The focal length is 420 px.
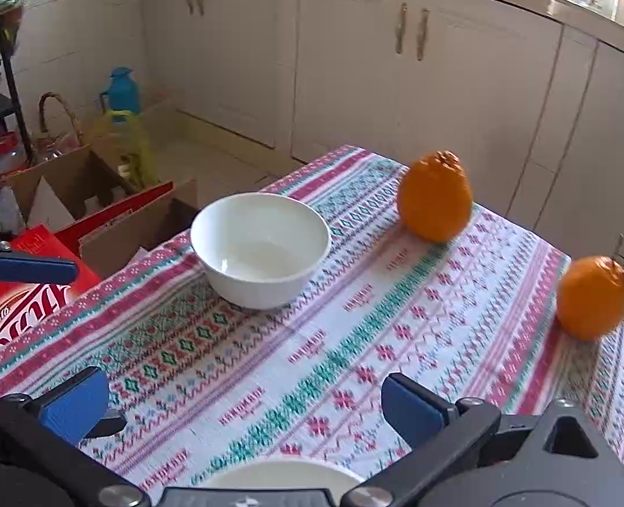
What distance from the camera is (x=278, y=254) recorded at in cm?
38.0

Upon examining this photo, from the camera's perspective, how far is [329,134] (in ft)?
4.328

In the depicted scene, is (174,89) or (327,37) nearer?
(327,37)

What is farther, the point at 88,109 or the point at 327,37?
the point at 88,109

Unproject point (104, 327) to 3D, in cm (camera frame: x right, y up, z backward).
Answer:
(-16.7, -6.0, -31.1)

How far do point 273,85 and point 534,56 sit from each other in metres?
0.849

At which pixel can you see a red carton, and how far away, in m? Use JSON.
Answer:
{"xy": [16, 313], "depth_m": 0.467}

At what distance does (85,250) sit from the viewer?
0.676m

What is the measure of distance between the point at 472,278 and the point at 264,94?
3.901ft

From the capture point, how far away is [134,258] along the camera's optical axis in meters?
0.785

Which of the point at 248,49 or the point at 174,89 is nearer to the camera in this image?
the point at 248,49

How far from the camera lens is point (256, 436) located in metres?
0.263

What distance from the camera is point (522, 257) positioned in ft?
1.437

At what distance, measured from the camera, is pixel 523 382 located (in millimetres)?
317

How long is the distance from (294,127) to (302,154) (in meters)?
0.097

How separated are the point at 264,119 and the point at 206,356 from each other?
1284 mm

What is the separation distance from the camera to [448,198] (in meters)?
0.396

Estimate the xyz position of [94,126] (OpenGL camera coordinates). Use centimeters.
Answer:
(-66.9, 41.2, -117.4)
